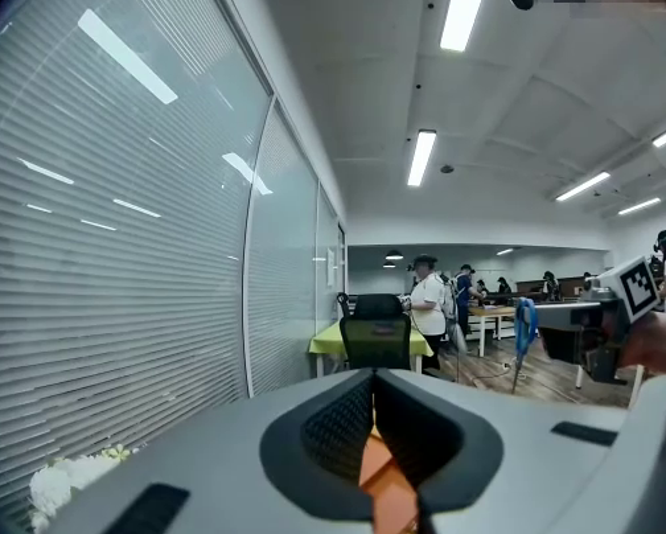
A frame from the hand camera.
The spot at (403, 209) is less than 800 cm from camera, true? Yes
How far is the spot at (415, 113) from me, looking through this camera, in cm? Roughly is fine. 240 cm
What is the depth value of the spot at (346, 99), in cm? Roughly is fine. 221 cm
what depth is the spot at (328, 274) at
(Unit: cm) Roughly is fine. 256 cm
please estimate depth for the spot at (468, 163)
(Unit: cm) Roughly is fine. 328 cm
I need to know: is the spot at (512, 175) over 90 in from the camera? Yes
